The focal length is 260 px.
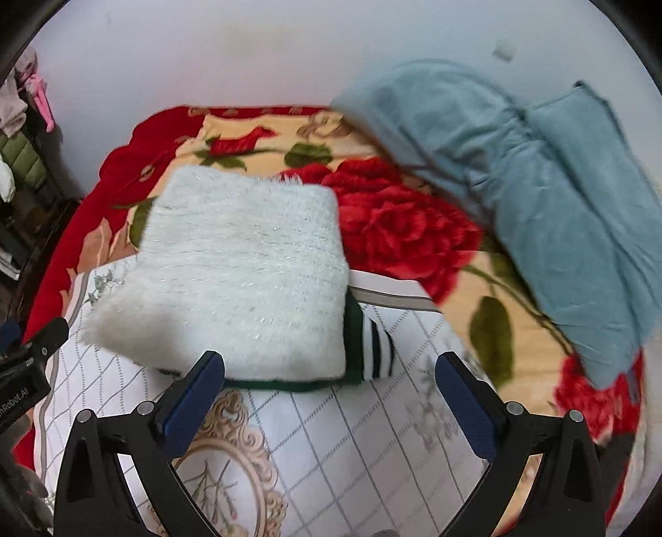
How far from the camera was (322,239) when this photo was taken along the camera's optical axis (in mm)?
303

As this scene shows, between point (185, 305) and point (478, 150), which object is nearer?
point (185, 305)

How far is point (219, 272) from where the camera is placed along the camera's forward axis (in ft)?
0.84

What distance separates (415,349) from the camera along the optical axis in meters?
0.38

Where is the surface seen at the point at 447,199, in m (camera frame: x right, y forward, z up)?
(0.283, 0.538, 0.200)

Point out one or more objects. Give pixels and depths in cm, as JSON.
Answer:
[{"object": "checked cloth", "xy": [372, 446], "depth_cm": 30.1}, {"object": "striped cuff", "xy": [377, 351], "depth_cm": 33.9}]

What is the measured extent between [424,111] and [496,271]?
38.7 cm

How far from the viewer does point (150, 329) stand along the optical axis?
0.761 feet

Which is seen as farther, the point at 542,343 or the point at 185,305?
the point at 542,343

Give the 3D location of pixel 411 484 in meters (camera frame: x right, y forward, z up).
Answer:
(0.119, 0.266, -0.294)

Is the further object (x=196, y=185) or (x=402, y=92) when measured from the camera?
(x=402, y=92)

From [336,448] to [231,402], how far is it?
16.2 cm

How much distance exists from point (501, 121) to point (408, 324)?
1.615 feet

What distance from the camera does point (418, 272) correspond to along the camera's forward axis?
1.497 ft

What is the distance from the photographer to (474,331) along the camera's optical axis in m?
0.41

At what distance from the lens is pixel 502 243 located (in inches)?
18.62

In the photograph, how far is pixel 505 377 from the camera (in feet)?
1.20

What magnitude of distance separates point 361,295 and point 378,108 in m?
0.45
